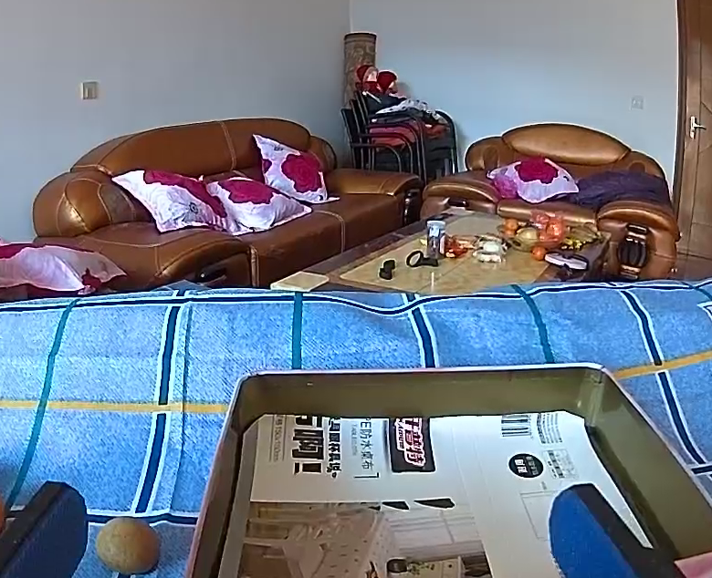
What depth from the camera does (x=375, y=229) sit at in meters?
3.063

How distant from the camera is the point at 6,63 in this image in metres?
1.989

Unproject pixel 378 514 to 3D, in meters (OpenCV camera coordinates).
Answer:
(0.012, 0.106, 0.250)

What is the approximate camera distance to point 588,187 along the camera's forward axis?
3.219 meters

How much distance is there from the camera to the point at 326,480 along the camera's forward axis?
271 millimetres

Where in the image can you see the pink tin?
(220, 573)

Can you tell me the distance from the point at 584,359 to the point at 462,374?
0.327 feet

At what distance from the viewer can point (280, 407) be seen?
0.296m

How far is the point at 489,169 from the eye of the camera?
3.695m

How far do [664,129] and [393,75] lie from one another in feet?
6.823

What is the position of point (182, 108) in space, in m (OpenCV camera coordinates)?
(-0.971, -1.043, 2.970)

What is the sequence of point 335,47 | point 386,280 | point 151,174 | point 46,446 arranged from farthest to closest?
point 335,47
point 151,174
point 386,280
point 46,446

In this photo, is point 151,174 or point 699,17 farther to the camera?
point 699,17

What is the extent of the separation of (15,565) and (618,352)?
0.352 metres

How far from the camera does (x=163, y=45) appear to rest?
2.769 m

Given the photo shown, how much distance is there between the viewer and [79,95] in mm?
2371

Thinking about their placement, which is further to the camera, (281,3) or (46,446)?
(281,3)

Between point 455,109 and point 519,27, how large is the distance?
2.770ft
